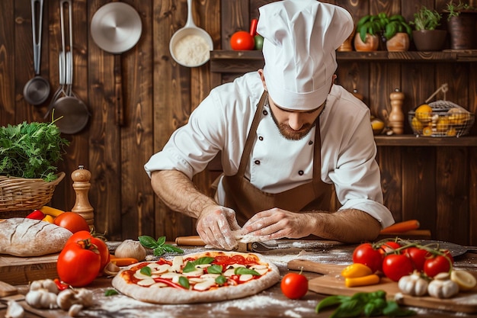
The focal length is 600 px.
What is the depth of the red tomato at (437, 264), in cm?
160.2
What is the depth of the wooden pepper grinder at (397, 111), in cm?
381.4
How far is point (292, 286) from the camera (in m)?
1.578
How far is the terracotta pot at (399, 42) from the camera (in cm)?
369.5
